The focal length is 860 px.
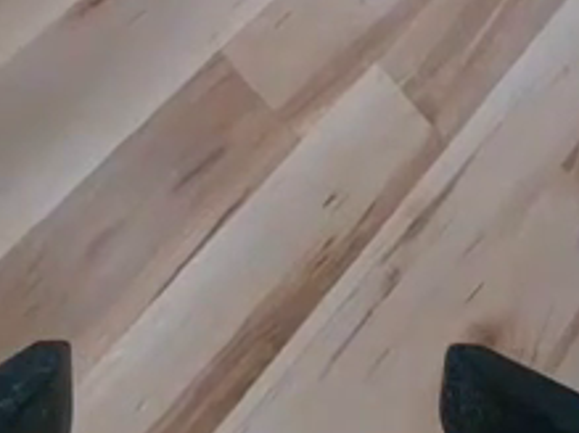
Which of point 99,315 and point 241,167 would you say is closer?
point 99,315

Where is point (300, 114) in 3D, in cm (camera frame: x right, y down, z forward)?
(0.3, -3.6, 31.1)

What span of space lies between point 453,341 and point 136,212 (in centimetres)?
13.1

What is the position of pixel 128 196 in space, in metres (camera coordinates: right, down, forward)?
(-0.053, -0.006, 0.273)

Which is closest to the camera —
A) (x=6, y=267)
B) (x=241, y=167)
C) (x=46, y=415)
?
(x=46, y=415)

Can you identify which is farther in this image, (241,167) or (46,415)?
(241,167)

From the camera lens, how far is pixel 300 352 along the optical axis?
0.963 feet

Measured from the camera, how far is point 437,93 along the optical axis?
0.344 metres

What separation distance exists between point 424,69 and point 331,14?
0.145ft

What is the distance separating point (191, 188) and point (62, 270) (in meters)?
0.053

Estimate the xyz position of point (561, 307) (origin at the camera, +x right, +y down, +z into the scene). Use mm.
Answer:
(108, 37, 355)

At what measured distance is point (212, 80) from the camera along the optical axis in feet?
0.973

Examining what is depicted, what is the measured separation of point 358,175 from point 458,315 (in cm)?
6.6

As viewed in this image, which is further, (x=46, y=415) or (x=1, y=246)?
(x=1, y=246)

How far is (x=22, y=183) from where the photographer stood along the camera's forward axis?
25.7 cm

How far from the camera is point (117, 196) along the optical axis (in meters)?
0.271

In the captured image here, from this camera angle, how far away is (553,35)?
0.381 meters

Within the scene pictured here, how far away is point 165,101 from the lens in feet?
0.939

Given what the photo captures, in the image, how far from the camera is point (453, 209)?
0.337 m

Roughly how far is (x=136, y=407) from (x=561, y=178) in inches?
8.10

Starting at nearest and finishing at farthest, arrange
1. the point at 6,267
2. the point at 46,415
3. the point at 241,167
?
1. the point at 46,415
2. the point at 6,267
3. the point at 241,167

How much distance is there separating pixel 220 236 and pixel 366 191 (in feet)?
0.204

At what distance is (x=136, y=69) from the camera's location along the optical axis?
0.283m
